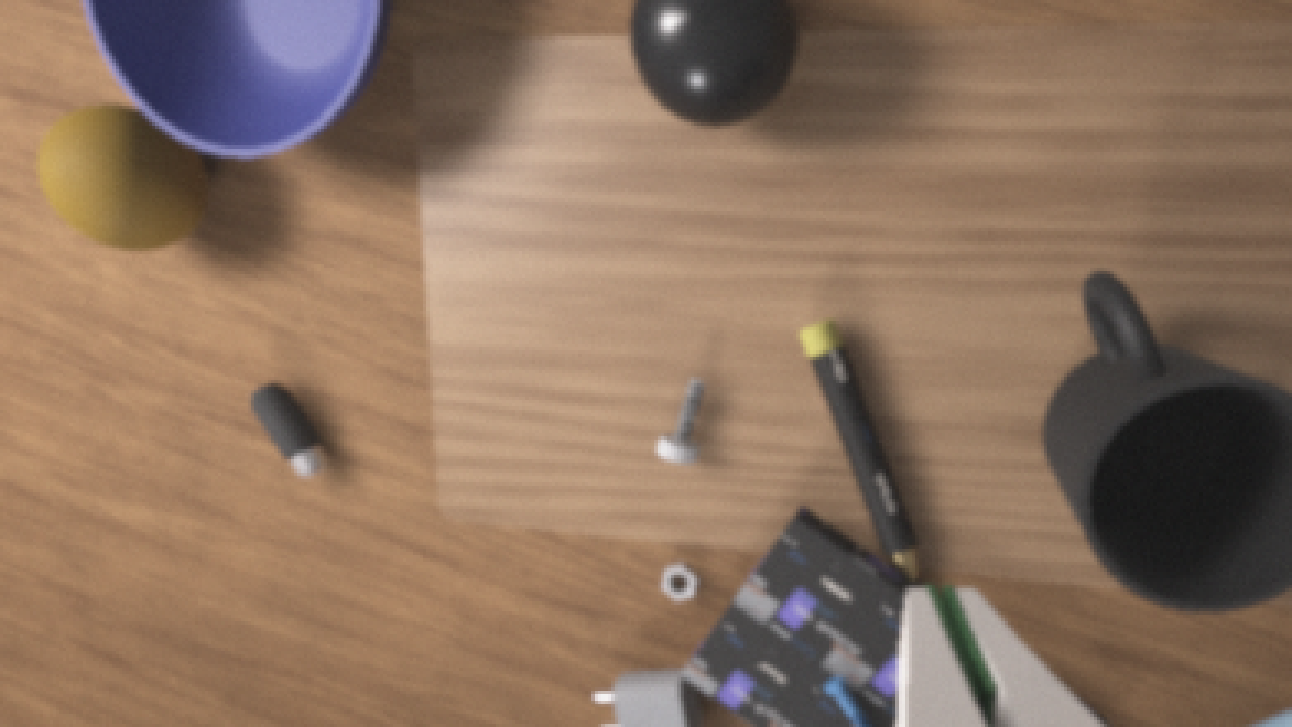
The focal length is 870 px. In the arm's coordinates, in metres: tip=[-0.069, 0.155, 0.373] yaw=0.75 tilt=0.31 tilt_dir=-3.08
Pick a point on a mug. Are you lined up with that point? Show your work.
Mug: at (1191, 467)
Where the gripper would land: (940, 360)
Offset right in the image ≈ 0.106 m
Offset up in the image ≈ -0.042 m
Image right, in the arm's axes = (cos(yaw), sin(yaw)) = (cos(0.75), sin(0.75)) = (0.732, 0.682)
Image up, in the arm's axes = (-sin(yaw), cos(yaw)) = (-0.682, 0.732)
Move = offset right × image right + offset up × image up = 0.106 × (0.732, 0.682) + (-0.042) × (-0.682, 0.732) = (0.106, 0.042) m
New position = tip + move = (-0.069, 0.155) + (0.106, 0.042) = (0.037, 0.197) m
Length of the move = √(0.106² + 0.042²) = 0.114 m
Lined up (within 0.02 m)? 0.114 ≥ 0.02, so no
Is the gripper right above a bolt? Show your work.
Bolt: at (685, 427)
Where the gripper would land: (940, 360)
Offset right in the image ≈ -0.114 m
Offset up in the image ≈ -0.034 m
Image right, in the arm's axes = (cos(yaw), sin(yaw)) = (cos(0.75), sin(0.75)) = (0.732, 0.682)
Image up, in the arm's axes = (-sin(yaw), cos(yaw)) = (-0.682, 0.732)
Move = offset right × image right + offset up × image up = -0.114 × (0.732, 0.682) + (-0.034) × (-0.682, 0.732) = (-0.060, -0.103) m
New position = tip + move = (-0.069, 0.155) + (-0.060, -0.103) = (-0.129, 0.052) m
Length of the move = √((-0.060)² + (-0.103)²) = 0.119 m
Lined up (within 0.02 m)? 0.119 ≥ 0.02, so no
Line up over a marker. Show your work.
Marker: at (864, 444)
Where the gripper would land: (940, 360)
Offset right in the image ≈ -0.031 m
Offset up in the image ≈ -0.037 m
Image right, in the arm's axes = (cos(yaw), sin(yaw)) = (cos(0.75), sin(0.75)) = (0.732, 0.682)
Image up, in the arm's axes = (-sin(yaw), cos(yaw)) = (-0.682, 0.732)
Move = offset right × image right + offset up × image up = -0.031 × (0.732, 0.682) + (-0.037) × (-0.682, 0.732) = (0.003, -0.048) m
New position = tip + move = (-0.069, 0.155) + (0.003, -0.048) = (-0.066, 0.107) m
Length of the move = √(0.003² + (-0.048)²) = 0.048 m
Lined up already (within 0.02 m)? 0.048 ≥ 0.02, so no
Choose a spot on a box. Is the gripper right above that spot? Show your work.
Box: at (811, 642)
Where the gripper would land: (940, 360)
Offset right in the image ≈ -0.051 m
Offset up in the image ≈ -0.132 m
Image right, in the arm's axes = (cos(yaw), sin(yaw)) = (cos(0.75), sin(0.75)) = (0.732, 0.682)
Image up, in the arm's axes = (-sin(yaw), cos(yaw)) = (-0.682, 0.732)
Move = offset right × image right + offset up × image up = -0.051 × (0.732, 0.682) + (-0.132) × (-0.682, 0.732) = (0.053, -0.131) m
New position = tip + move = (-0.069, 0.155) + (0.053, -0.131) = (-0.016, 0.024) m
Length of the move = √(0.053² + (-0.131)²) = 0.141 m
Lined up (within 0.02 m)? 0.141 ≥ 0.02, so no
